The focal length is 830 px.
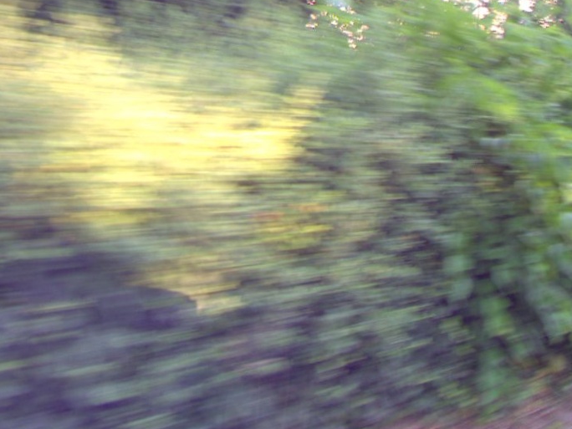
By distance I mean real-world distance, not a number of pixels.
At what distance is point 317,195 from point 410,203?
74 cm

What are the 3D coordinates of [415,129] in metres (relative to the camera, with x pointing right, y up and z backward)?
(0.62, 0.41, -4.21)

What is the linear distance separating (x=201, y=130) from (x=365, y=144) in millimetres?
988

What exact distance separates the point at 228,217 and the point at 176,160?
371 millimetres

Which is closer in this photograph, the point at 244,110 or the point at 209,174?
the point at 209,174

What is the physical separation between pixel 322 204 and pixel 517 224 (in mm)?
1384

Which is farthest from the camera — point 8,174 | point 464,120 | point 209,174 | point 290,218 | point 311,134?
point 464,120

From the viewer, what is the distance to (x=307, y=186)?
3.50m

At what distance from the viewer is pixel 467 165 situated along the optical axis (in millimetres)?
4626

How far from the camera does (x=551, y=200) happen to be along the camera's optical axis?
4.62m

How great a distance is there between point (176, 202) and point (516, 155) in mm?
2226

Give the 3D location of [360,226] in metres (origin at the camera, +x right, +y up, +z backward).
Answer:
(0.32, -0.04, -3.82)

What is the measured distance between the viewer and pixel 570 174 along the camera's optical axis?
4.89 metres

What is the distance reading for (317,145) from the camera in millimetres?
3491

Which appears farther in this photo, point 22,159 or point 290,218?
point 290,218

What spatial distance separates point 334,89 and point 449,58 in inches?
49.5

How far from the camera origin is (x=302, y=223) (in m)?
3.45

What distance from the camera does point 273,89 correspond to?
3.92m

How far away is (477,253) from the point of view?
15.1 feet

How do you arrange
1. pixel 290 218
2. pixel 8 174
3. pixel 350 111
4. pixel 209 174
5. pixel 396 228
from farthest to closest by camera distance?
pixel 396 228
pixel 350 111
pixel 290 218
pixel 209 174
pixel 8 174

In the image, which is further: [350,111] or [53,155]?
[350,111]

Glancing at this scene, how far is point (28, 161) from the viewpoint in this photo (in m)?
2.35

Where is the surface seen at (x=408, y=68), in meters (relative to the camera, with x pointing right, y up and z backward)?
(0.62, 0.73, -4.40)
